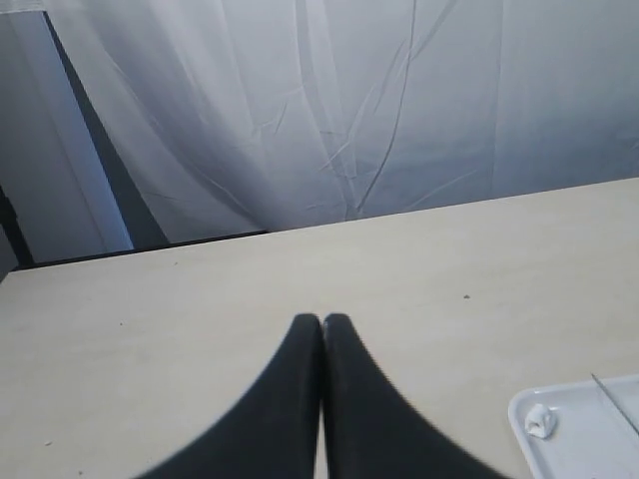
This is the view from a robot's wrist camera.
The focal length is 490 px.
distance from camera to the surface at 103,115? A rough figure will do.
869 mm
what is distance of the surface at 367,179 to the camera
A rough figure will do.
875 mm
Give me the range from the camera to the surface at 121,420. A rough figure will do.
477 mm
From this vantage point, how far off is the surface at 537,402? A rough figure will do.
433 mm
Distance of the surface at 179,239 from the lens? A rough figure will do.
1040 mm
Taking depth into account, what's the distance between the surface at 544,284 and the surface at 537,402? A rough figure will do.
175 mm
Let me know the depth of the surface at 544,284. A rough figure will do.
570 mm
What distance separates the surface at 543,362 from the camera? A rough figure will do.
477 mm
